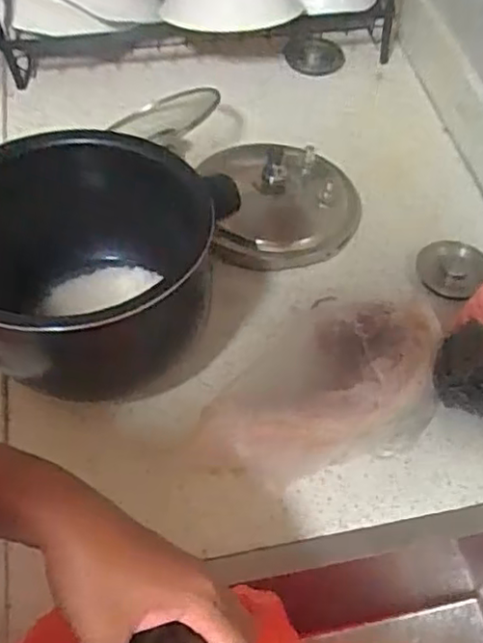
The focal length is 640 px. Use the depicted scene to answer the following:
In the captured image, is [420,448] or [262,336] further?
[262,336]

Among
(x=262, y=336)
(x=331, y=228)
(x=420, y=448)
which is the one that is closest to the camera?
(x=420, y=448)

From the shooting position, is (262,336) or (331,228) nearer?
(262,336)

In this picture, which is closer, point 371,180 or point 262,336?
point 262,336

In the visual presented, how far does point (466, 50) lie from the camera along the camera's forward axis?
0.913 m

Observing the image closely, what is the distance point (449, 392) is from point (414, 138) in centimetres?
45.8

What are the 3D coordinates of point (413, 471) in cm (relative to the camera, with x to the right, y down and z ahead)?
(15.9, 13.9, 56.4)

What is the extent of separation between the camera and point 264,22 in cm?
91.0

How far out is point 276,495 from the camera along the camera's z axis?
21.14 inches

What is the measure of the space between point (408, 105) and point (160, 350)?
0.589 meters

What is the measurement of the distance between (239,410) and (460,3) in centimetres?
77.2

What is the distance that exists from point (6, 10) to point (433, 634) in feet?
3.058

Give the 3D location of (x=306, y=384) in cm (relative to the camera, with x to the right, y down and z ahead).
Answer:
(5.8, 5.8, 56.7)

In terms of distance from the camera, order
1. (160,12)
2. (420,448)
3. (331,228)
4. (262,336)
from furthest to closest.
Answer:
(160,12)
(331,228)
(262,336)
(420,448)

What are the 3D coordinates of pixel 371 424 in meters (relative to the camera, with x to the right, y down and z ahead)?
(0.112, 0.089, 0.536)

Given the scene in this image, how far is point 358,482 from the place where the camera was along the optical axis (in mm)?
555

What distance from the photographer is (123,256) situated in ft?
2.223

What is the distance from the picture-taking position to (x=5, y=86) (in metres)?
0.929

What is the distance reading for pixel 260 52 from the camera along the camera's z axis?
1.008 metres

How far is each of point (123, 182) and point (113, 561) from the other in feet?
1.266

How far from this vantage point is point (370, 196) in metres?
0.829

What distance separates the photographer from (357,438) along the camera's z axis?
0.535 metres

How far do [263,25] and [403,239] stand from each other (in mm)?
351
